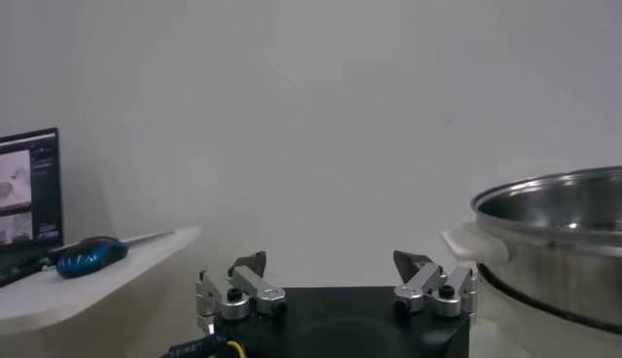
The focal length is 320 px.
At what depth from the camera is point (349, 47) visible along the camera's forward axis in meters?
0.631

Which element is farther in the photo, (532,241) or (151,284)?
(151,284)

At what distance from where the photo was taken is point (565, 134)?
594 mm

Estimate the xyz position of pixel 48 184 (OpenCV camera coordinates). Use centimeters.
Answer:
(-55.2, 0.0, 66.6)

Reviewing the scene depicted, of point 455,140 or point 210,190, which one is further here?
point 210,190

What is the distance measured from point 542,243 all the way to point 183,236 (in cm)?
52.5

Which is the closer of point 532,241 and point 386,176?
point 532,241

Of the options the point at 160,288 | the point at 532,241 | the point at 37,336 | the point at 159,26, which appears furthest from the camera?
the point at 37,336

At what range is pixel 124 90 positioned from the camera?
0.706 metres

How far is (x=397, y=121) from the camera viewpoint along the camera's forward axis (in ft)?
2.076

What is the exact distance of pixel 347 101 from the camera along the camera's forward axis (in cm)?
64.2

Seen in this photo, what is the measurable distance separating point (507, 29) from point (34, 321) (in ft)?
2.646

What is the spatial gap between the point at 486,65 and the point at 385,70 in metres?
0.187

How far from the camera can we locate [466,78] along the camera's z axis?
60.6 cm

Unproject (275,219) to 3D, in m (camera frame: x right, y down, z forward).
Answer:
(-0.076, 0.075, 0.689)

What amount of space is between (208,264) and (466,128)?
2.008ft

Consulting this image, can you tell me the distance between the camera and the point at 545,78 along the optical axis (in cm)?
58.8

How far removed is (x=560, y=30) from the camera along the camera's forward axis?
0.577 metres

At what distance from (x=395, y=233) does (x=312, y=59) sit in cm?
39.0

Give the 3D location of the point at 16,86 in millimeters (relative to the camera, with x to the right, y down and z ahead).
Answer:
(-687, -228, 740)

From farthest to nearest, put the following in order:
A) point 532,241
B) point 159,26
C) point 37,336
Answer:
point 37,336 > point 159,26 > point 532,241

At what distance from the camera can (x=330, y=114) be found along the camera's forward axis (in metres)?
0.649

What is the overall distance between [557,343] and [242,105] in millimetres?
614
